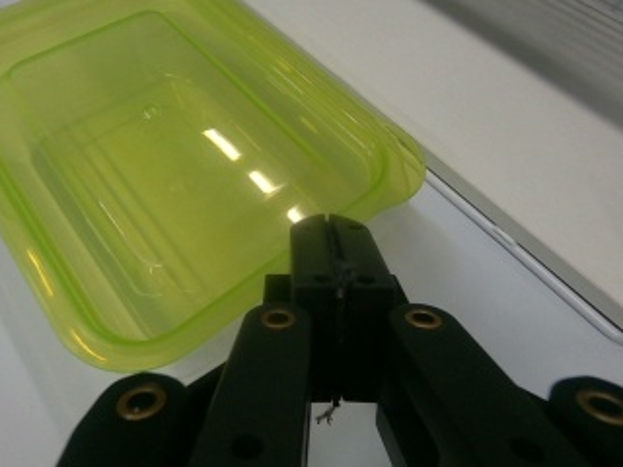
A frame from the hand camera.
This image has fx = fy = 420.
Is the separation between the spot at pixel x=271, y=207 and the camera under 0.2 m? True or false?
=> true
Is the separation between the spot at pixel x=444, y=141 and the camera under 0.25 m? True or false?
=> true
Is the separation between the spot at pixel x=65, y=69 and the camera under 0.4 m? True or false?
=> true
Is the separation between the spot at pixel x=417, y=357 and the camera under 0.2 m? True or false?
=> true
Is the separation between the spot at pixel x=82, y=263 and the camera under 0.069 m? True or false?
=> false
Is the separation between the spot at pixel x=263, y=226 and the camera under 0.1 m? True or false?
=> false
